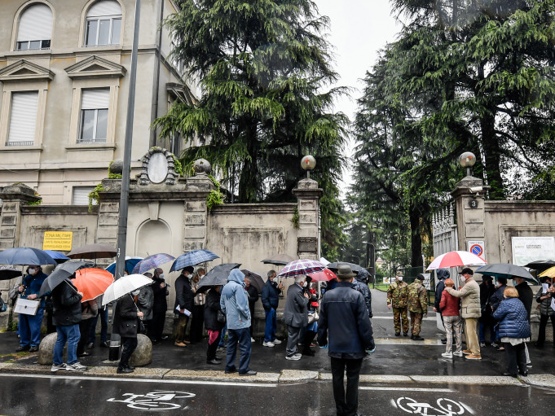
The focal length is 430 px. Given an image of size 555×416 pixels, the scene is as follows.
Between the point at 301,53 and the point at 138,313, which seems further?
the point at 301,53

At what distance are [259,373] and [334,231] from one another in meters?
20.9

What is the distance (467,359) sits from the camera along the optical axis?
30.0 ft

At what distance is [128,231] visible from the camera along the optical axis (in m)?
13.7

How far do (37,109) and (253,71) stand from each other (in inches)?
421

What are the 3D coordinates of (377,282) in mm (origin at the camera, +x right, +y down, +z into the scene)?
(13876, 10234, 57487)

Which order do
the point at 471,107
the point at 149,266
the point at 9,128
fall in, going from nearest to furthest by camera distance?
the point at 149,266 < the point at 471,107 < the point at 9,128

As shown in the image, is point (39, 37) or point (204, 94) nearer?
point (204, 94)

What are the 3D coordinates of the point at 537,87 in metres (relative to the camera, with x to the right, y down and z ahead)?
(9.35, -4.31, 15.02)

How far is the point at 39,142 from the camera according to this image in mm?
20104

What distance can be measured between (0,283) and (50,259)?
4498mm

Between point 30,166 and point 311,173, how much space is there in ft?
41.0

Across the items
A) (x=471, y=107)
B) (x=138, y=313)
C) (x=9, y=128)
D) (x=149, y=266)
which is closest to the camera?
(x=138, y=313)

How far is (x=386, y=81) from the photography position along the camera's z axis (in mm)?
20816

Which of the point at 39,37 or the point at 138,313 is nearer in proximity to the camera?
the point at 138,313

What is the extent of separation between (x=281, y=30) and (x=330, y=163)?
5.47 m

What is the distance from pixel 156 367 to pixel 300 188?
637 cm

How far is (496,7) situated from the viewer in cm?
1672

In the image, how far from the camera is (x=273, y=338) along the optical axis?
37.0 feet

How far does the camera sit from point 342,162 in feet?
59.6

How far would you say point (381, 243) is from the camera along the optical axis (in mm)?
59521

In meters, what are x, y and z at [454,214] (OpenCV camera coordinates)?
(5.63, 0.22, 13.23)

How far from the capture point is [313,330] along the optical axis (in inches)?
399
